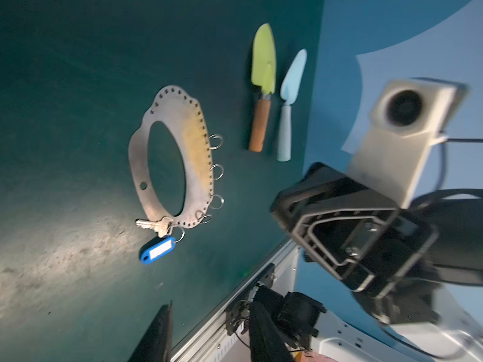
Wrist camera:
Prompt: In a mirror-image copy of this photo, is the pale blue shovel at column 290, row 88 to the right or left of the blue tag at column 162, row 248? Format: JSON
Response: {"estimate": "left"}

Prompt: Would choosing the pale blue shovel at column 290, row 88 be an error if the request was for whichever of the pale blue shovel at column 290, row 88 and the blue tag at column 162, row 248 is further right in the image? Format: JSON
Response: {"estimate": "no"}

Prompt: With y growing downward, would a filter keeping objects whose y is smaller than the y of the pale blue shovel at column 290, row 88 keep the blue tag at column 162, row 248? Format: JSON
Response: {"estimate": "no"}

Prompt: Using a camera frame where z increases straight out from the lens, is the z value of the pale blue shovel at column 290, row 88 larger than that of the blue tag at column 162, row 248? Format: JSON
Response: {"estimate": "yes"}

